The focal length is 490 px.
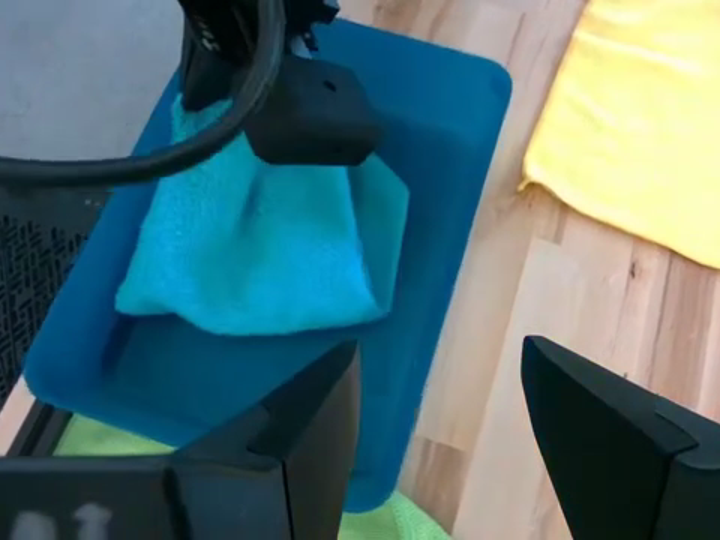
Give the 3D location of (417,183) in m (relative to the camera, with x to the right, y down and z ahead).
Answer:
(0.040, -0.059, 0.335)

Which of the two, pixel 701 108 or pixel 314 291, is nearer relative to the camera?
pixel 314 291

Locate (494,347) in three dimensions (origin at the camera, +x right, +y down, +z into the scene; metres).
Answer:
(0.086, 0.049, 0.304)

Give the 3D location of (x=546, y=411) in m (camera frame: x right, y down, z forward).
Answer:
(0.035, 0.027, 0.089)

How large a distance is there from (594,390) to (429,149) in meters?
0.288

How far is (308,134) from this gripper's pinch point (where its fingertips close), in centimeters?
11.9

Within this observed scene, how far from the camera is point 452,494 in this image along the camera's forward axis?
28.0 centimetres

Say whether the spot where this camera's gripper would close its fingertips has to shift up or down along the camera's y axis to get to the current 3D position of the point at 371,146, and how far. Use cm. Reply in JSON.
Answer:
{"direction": "up", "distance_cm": 7.5}

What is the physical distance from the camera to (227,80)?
0.842 feet

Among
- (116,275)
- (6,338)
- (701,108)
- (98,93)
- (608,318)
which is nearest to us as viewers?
(116,275)

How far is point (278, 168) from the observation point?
283 mm

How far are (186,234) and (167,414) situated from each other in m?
0.108

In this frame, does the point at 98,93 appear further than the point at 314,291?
Yes

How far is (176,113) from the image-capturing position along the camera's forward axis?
0.289m

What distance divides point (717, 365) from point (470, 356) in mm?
165

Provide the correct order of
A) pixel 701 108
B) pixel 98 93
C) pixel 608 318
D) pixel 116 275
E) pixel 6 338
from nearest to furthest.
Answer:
pixel 116 275 → pixel 608 318 → pixel 701 108 → pixel 6 338 → pixel 98 93

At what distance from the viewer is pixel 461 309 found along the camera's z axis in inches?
12.26

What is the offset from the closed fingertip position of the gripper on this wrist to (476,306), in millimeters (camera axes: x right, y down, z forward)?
(58, 4, 204)

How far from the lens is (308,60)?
0.689 feet

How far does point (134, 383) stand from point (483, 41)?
0.344m

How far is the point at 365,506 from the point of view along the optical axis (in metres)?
0.249

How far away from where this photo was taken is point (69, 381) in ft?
0.854

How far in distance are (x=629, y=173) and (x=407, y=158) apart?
16.2cm

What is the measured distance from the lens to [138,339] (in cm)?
30.5

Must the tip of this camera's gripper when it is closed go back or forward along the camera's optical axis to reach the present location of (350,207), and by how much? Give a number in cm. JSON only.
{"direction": "forward", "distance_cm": 17.8}

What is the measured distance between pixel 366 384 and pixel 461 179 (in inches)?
6.04

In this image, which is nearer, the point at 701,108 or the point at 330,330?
the point at 330,330
